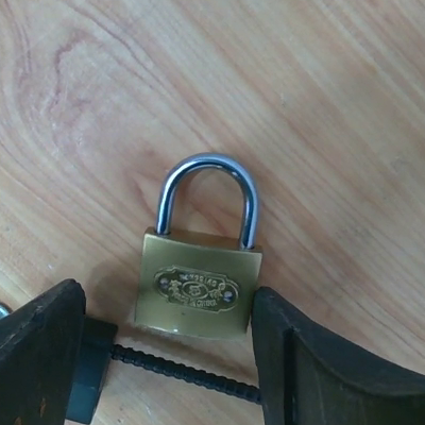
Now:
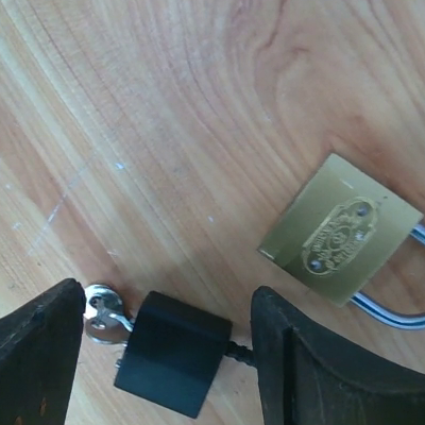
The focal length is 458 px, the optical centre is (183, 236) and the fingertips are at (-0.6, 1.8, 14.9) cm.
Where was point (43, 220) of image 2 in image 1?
out of view
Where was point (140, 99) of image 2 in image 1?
out of view
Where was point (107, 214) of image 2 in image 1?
out of view
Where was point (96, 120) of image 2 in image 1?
out of view
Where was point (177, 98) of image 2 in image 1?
out of view
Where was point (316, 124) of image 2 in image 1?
[116, 165]
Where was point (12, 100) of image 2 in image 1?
out of view
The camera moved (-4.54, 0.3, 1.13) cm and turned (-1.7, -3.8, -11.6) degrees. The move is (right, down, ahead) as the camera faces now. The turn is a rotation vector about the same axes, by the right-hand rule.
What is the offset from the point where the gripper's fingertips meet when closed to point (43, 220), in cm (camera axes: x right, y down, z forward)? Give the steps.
In image 1: out of view, so can't triangulate
Depth ~ 16.7 cm
Right of the camera = (x - centre x) * depth / focal length = (43 - 183) * 16.7 / 458 = -5.1 cm
Down from the camera = (y - centre y) * depth / focal length = (220 - 236) * 16.7 / 458 = -0.6 cm
Offset = (right, down, depth) - fingertips = (-5.1, -0.6, 16.7) - (-0.6, 1.8, 14.9) = (-4.5, -2.4, 1.8) cm
Between the fingers? no
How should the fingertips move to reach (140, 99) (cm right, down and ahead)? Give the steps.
In image 1: out of view, so can't triangulate
Depth ~ 14.5 cm
Right of the camera = (x - centre x) * depth / focal length = (140 - 183) * 14.5 / 458 = -1.4 cm
Down from the camera = (y - centre y) * depth / focal length = (99 - 236) * 14.5 / 458 = -4.3 cm
Offset = (right, down, depth) - fingertips = (-1.4, -4.3, 14.5) - (-0.6, 1.8, 14.9) = (-0.8, -6.1, -0.4) cm
Between the fingers? no
